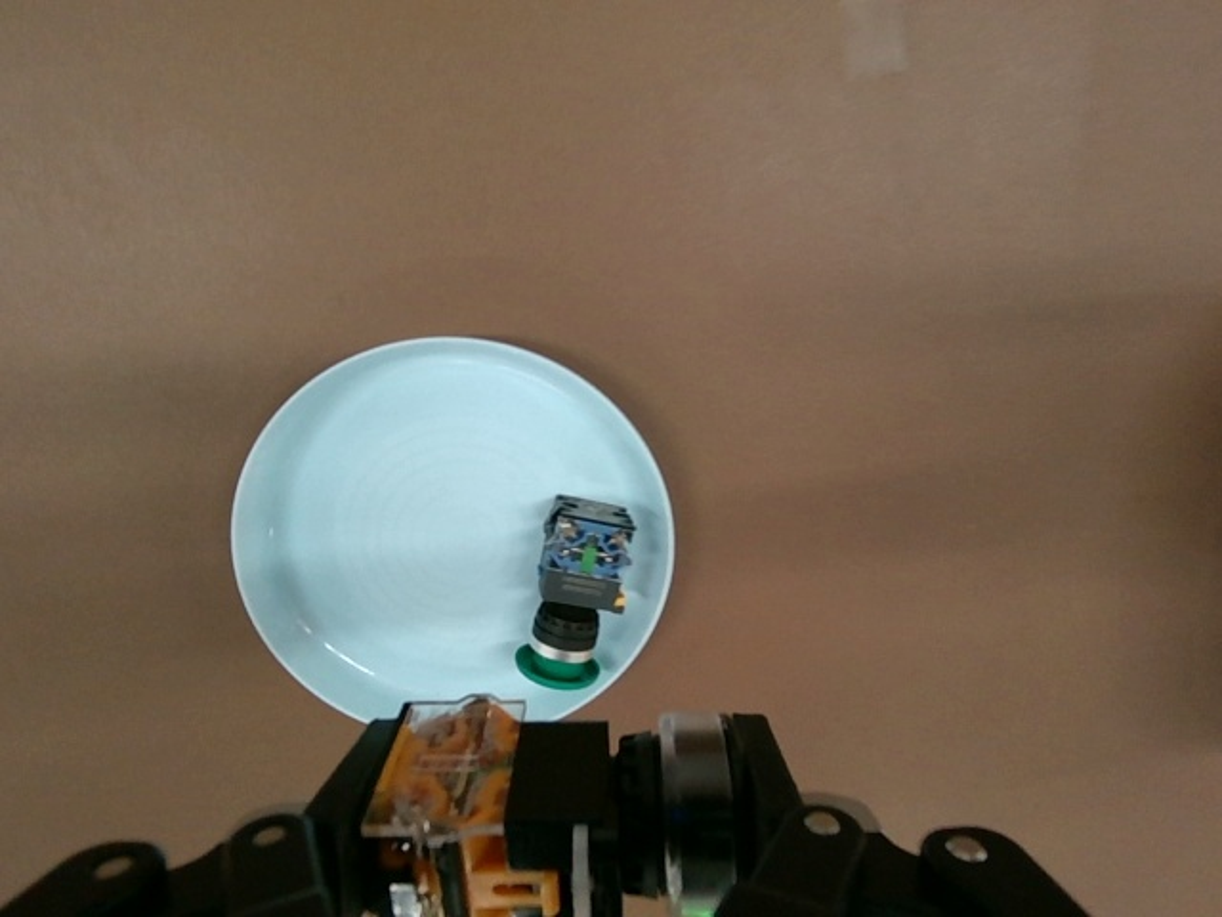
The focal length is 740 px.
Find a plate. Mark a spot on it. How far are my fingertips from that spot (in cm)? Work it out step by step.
Where the fingertips would meet: at (571, 746), depth: about 16.4 cm
Plate: at (401, 482), depth: about 32.2 cm
Forward = object depth - fingertip depth = 32.2 - 16.4 = 15.8 cm
Right of the fingertips: about -8.3 cm
Down from the fingertips: about -5.5 cm
Straight-line distance = sqrt(forward^2 + right^2 + down^2) = sqrt(15.8^2 + (-8.3)^2 + (-5.5)^2) = 18.7 cm
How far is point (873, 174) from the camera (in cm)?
30.4
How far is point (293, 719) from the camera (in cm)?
35.0
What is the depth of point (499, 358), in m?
0.305
